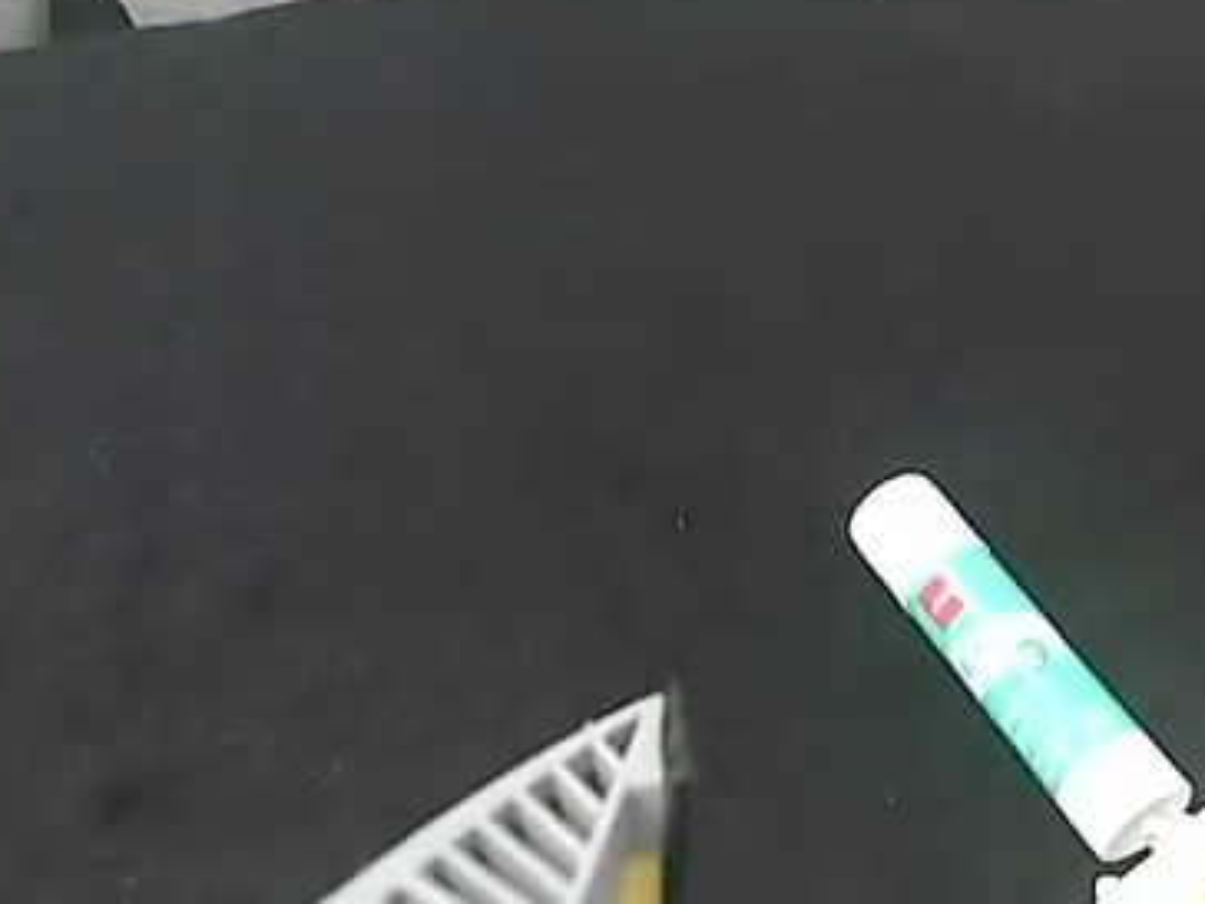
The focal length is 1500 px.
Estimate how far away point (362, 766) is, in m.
0.272
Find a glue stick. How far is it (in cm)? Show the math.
Location: (1064, 723)
Endpoints: (869, 498), (1153, 830)
Apparent size = √((1153 - 869)² + (830 - 498)²) = 437 px
True size ≈ 8.2 cm
Distance = focal length · true size / apparent size = 1500 · 8.2 / 437 = 28.1 cm
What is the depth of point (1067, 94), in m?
0.380
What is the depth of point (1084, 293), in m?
0.337
